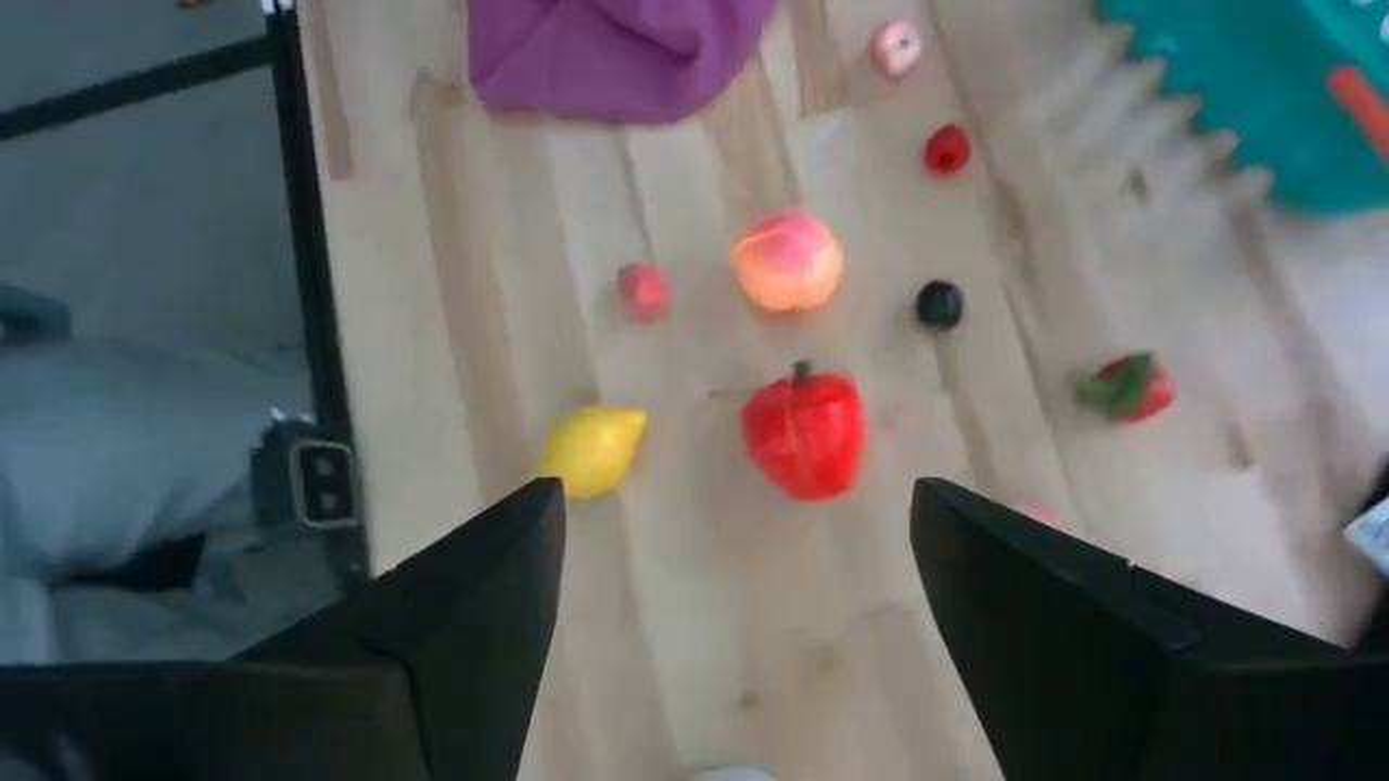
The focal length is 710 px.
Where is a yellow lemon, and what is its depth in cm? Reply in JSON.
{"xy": [595, 452], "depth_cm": 34.2}
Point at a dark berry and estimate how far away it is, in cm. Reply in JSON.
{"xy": [936, 302], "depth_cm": 35.3}
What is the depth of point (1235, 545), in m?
0.34
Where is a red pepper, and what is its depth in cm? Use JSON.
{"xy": [804, 430], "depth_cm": 32.1}
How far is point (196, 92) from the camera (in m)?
0.47
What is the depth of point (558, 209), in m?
0.40
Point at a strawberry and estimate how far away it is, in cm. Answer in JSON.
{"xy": [1129, 389], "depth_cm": 32.5}
